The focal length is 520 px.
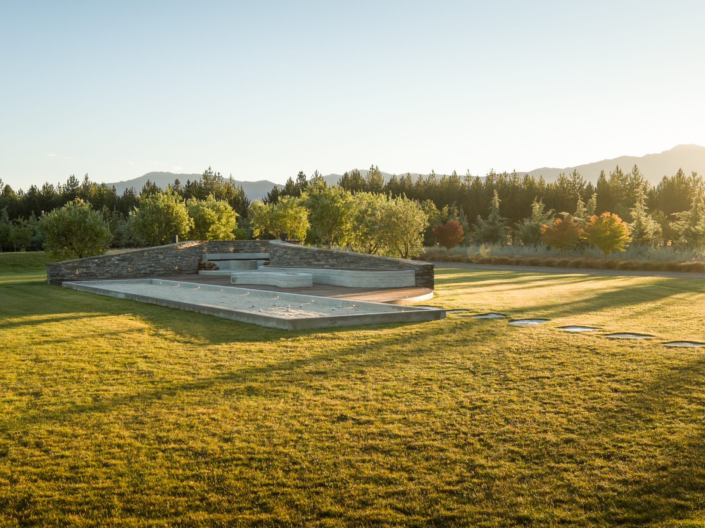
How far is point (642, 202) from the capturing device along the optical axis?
1844 inches

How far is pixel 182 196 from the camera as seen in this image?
64069 millimetres

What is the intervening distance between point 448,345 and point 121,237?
44.1m

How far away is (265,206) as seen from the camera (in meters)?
38.4

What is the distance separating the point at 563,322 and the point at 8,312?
1106 centimetres

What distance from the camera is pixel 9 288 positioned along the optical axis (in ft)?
54.5

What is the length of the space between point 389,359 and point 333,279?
32.5ft

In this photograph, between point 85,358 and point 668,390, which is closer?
point 668,390

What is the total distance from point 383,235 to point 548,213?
26064 mm

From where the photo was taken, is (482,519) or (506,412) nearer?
(482,519)

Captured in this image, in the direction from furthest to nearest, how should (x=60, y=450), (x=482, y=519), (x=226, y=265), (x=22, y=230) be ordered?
(x=22, y=230)
(x=226, y=265)
(x=60, y=450)
(x=482, y=519)

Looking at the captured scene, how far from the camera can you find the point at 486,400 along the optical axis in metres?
4.81

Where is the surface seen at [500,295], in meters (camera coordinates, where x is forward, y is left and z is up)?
(13.68, -3.92, -0.83)

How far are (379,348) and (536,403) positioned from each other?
2.72 meters

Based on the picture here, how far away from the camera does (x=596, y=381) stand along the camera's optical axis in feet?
17.5

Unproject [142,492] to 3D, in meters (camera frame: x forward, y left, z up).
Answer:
(3.24, 1.29, -1.41)

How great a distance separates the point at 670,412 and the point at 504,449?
5.73 ft

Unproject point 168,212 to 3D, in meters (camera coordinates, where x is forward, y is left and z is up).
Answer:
(25.40, 8.85, 2.50)

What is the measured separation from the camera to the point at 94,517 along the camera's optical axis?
118 inches

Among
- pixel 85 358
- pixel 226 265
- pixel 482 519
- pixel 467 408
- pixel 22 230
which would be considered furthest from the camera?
pixel 22 230

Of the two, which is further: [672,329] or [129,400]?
[672,329]

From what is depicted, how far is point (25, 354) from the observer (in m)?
6.93

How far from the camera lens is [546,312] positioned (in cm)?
1034
